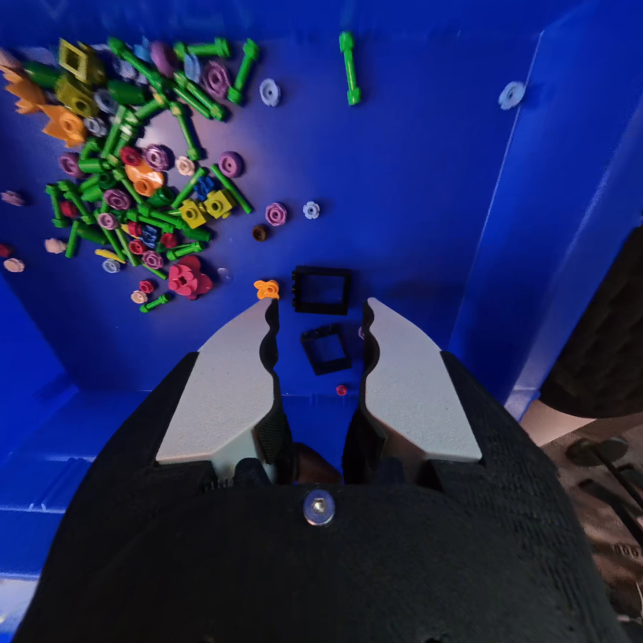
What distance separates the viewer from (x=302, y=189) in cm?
12.3

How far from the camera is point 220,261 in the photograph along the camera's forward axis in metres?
0.14

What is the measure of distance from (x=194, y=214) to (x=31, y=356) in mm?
155

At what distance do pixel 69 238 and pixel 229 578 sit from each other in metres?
0.17

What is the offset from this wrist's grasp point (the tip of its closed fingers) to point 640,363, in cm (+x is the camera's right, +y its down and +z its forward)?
(17.3, 3.2, 0.2)

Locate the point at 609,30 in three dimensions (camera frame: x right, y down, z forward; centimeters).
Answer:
(7.9, -8.0, 7.4)

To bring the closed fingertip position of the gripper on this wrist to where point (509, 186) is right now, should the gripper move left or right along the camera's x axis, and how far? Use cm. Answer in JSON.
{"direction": "right", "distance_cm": 7.9}

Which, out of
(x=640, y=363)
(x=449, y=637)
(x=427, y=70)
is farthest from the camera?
(x=640, y=363)

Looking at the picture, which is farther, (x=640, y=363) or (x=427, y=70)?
(x=640, y=363)

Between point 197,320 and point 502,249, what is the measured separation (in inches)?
6.46

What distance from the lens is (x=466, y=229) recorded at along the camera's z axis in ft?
0.42

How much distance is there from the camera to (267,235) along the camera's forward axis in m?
0.13

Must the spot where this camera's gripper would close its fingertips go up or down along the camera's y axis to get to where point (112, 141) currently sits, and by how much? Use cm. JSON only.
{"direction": "up", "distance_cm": 6.7}

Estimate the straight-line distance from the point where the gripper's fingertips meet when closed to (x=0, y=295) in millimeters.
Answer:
184

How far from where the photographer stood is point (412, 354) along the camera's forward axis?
0.298ft

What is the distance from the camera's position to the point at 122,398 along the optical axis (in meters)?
0.20

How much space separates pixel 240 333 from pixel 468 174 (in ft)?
0.38

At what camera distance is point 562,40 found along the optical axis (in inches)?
3.43

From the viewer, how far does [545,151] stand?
95mm

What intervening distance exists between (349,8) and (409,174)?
5.6cm

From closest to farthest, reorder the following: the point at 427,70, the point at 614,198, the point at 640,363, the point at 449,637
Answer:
the point at 449,637 → the point at 614,198 → the point at 427,70 → the point at 640,363

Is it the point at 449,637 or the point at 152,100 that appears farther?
the point at 152,100

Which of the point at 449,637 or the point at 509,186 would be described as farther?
the point at 509,186

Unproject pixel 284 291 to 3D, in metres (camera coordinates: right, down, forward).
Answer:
(-0.021, -0.017, 0.151)

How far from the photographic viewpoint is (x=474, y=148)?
0.366 feet

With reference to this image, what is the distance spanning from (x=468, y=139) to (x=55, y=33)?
15.4 centimetres

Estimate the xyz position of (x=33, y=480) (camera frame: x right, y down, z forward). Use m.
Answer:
(-0.163, 0.089, 0.152)
